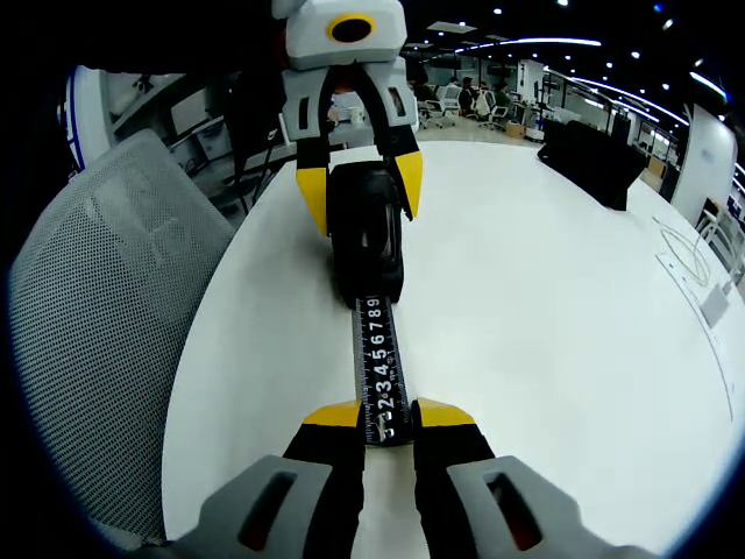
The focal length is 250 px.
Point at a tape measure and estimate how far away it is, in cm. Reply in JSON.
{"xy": [378, 358], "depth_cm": 13.7}
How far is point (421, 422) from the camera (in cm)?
8.3
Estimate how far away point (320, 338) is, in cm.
16.0
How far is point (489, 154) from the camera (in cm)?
41.7
